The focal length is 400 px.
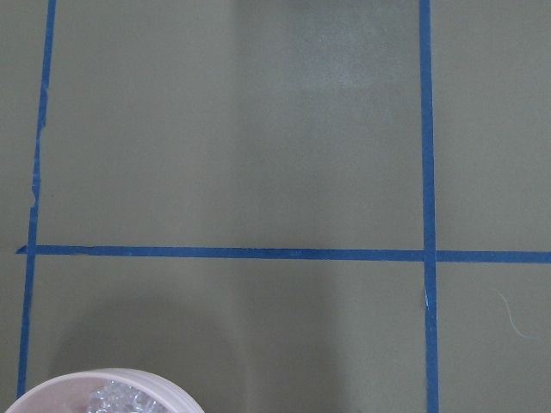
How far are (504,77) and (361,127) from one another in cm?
13.6

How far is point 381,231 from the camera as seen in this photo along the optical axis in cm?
36.9

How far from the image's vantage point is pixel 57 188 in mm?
426

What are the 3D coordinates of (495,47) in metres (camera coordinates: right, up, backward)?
(0.204, 0.147, -0.369)

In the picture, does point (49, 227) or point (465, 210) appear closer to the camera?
point (465, 210)

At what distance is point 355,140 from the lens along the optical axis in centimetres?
38.1

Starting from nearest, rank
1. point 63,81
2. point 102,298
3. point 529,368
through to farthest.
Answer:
1. point 529,368
2. point 102,298
3. point 63,81

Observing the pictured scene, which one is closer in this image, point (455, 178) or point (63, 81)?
point (455, 178)

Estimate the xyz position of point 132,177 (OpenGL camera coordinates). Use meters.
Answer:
(-0.150, 0.029, -0.413)

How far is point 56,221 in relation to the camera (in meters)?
0.42

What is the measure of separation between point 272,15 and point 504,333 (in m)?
0.37

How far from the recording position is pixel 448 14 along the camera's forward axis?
0.38m

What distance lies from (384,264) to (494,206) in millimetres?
110

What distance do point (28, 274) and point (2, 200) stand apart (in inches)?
3.53

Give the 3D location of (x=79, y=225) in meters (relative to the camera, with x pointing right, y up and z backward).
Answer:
(-0.207, -0.022, -0.418)

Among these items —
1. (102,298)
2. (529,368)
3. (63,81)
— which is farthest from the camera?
(63,81)

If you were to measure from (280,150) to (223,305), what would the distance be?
0.528ft

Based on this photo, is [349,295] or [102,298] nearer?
[349,295]

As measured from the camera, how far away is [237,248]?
15.31 inches

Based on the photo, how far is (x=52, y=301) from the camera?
41.4 centimetres

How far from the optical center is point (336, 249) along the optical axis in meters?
0.37

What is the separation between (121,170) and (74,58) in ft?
0.47

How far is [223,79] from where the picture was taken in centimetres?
40.8
